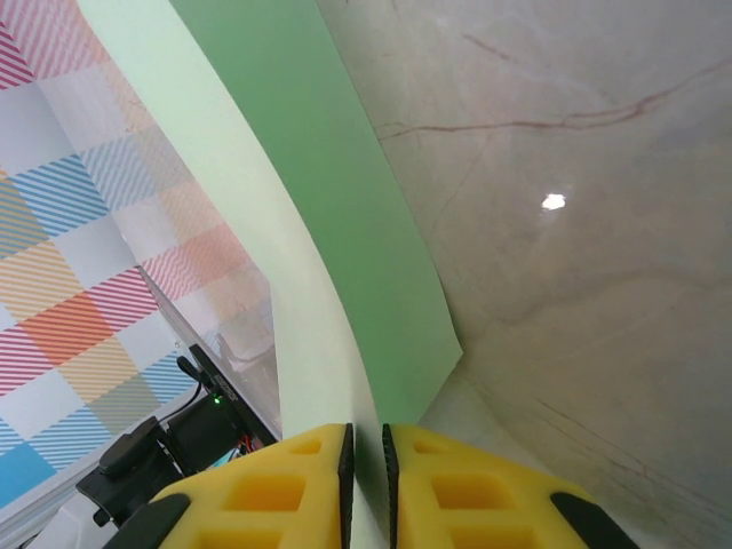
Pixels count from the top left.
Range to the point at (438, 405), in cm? I'd say 10.9cm.
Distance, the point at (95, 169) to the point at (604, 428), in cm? 49.6cm
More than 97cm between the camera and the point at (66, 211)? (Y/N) N.
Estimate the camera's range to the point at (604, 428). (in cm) Approximately 6.9cm.
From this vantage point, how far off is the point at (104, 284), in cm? 64.0cm from the camera.
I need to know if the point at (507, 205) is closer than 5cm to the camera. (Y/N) N.
